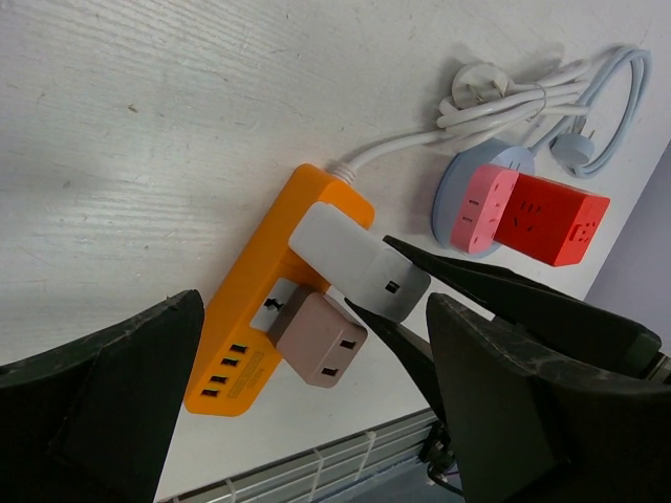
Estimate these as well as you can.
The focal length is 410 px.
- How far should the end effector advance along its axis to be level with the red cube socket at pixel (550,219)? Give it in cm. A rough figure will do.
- 14 cm.
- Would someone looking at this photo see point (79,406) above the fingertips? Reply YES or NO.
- NO.
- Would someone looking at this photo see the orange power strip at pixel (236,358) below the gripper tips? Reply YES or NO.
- YES.
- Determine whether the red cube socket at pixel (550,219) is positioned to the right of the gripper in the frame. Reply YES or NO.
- YES.
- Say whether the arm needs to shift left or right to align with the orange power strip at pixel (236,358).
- Left.
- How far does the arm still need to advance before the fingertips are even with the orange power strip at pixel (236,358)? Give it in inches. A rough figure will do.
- 1 in.
